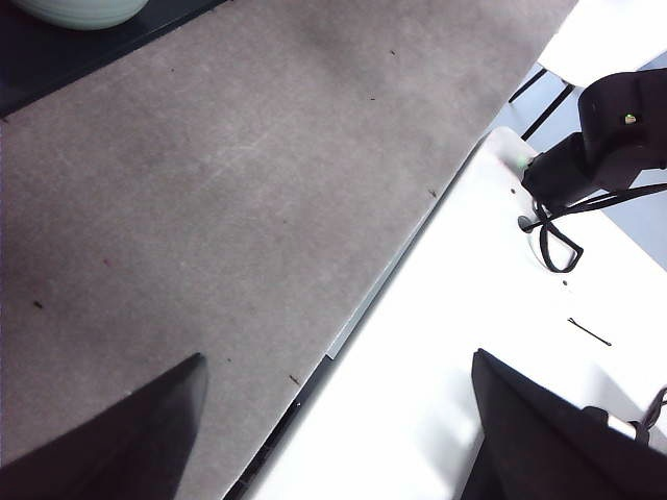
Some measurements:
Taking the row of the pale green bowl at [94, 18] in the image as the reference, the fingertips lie below it.
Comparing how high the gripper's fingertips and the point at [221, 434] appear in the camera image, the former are higher.
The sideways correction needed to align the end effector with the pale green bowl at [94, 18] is 16.2 cm to the left.
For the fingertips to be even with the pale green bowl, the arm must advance 23.7 cm.
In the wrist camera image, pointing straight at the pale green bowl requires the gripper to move up.
